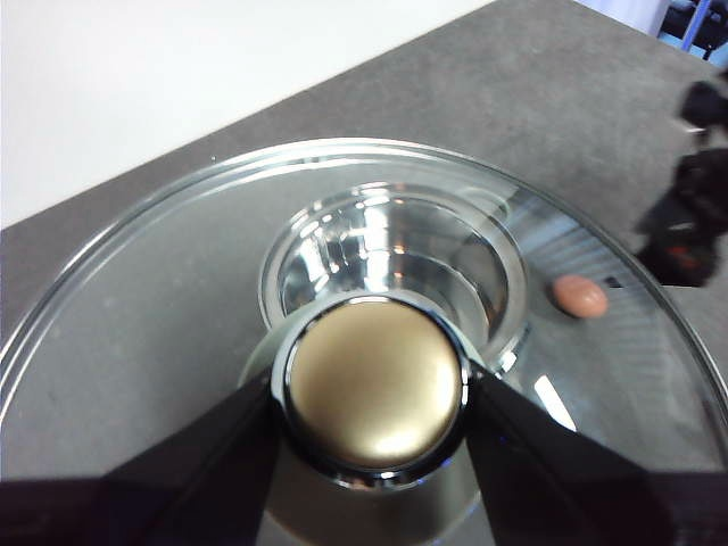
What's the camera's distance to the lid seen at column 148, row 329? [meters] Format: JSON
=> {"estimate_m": 0.586}
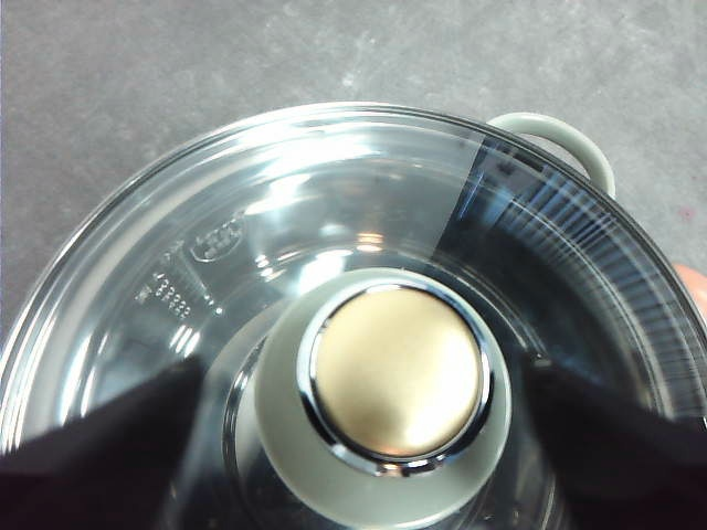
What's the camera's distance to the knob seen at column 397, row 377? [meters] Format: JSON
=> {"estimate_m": 0.118}
